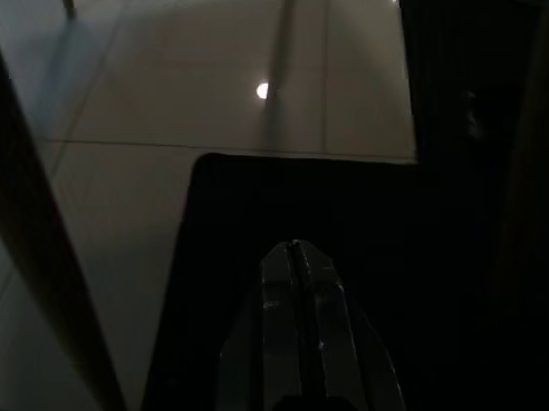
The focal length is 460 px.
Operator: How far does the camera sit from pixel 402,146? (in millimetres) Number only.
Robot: 987
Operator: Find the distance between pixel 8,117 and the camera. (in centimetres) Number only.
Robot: 27.9
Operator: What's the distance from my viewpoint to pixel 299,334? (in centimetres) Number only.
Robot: 7.5
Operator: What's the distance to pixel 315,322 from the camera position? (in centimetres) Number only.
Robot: 7.7
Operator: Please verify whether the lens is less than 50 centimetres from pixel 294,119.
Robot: no
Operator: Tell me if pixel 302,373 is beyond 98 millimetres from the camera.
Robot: no
